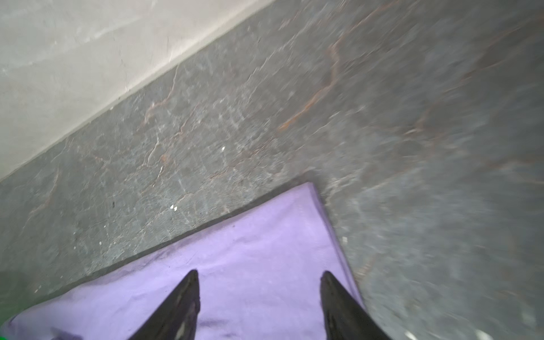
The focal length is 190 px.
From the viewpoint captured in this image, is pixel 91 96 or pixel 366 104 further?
pixel 91 96

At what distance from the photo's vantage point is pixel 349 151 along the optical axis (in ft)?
0.654

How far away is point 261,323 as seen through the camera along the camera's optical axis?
0.683ft

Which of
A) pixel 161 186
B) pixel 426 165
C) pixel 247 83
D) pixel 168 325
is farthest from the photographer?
pixel 161 186

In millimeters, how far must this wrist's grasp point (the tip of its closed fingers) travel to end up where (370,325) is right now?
50

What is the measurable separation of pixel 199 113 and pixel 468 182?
0.303m

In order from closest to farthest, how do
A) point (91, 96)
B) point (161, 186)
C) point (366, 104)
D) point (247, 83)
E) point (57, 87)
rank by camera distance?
point (366, 104) → point (247, 83) → point (161, 186) → point (57, 87) → point (91, 96)

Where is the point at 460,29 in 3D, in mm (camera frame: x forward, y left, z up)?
(179, -188, 124)

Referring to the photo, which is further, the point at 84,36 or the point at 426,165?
the point at 84,36

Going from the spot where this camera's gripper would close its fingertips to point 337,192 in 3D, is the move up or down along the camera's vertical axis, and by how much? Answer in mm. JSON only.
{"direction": "up", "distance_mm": 28}

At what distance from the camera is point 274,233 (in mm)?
210

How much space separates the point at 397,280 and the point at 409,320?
30 millimetres

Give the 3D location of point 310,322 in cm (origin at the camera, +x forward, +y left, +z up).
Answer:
(19.1, -5.2, -14.3)

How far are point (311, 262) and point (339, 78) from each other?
19.0 cm

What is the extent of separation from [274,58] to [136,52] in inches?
9.25

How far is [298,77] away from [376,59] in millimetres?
83

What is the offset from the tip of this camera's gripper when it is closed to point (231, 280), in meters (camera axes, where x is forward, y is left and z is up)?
(0.134, 0.033, -0.073)

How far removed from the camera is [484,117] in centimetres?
16.4

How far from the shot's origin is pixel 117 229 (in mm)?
311

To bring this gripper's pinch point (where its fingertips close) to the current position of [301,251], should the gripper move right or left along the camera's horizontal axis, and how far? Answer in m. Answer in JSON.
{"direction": "right", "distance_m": 0.045}

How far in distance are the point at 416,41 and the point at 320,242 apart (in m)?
0.212

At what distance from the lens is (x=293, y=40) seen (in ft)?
0.789

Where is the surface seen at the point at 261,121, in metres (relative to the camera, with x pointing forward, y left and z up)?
(0.242, -0.001, 0.057)

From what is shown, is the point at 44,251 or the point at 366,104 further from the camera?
the point at 44,251

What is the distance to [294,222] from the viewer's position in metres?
0.201

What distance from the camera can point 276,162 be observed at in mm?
227

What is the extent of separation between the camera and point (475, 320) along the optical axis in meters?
0.149
